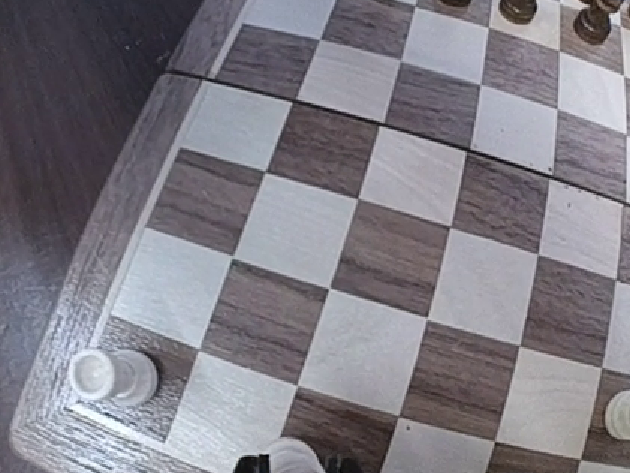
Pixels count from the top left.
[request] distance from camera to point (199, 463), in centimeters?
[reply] 13.5 cm
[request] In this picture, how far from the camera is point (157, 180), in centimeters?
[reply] 16.0 cm
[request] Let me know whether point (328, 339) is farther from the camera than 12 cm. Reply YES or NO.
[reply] YES
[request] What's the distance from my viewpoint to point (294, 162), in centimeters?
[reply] 16.2 cm
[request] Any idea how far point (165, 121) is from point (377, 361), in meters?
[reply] 0.105 m
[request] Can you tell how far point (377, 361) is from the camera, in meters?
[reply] 0.144 m
